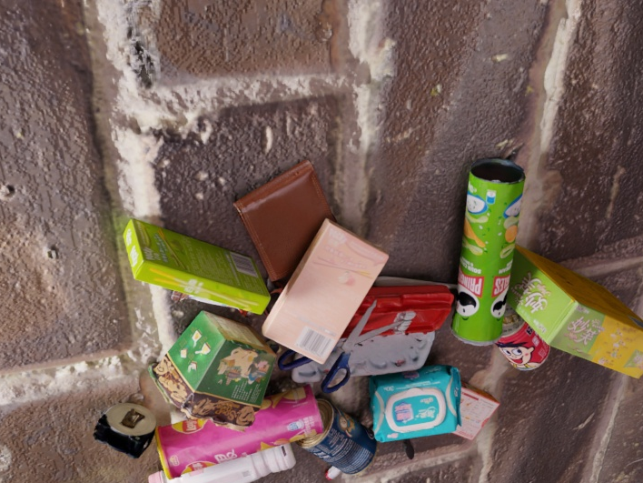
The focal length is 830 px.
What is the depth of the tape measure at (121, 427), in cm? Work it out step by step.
Opposite edges: (100, 416), (151, 442)
True size: about 7.2 cm
Size in pixels = sqrt((151 - 100)^2 + (442 - 416)^2) = 57 px
Depth = focal length * true size / size in pixels = 830 * 7.2 / 57 = 104.8 cm
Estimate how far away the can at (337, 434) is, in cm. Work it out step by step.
Opposite edges: (317, 405), (376, 447)
True size: about 10.3 cm
Size in pixels = sqrt((376 - 317)^2 + (447 - 405)^2) = 72 px
Depth = focal length * true size / size in pixels = 830 * 10.3 / 72 = 118.7 cm
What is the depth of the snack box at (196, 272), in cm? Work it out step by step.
Opposite edges: (124, 245), (270, 294)
True size: about 17.1 cm
Size in pixels = sqrt((270 - 124)^2 + (294 - 245)^2) = 154 px
Depth = focal length * true size / size in pixels = 830 * 17.1 / 154 = 92.2 cm
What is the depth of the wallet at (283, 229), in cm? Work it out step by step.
Opposite edges: (244, 195), (286, 281)
True size: about 11.1 cm
Size in pixels = sqrt((286 - 244)^2 + (281 - 195)^2) = 96 px
Depth = focal length * true size / size in pixels = 830 * 11.1 / 96 = 96.0 cm
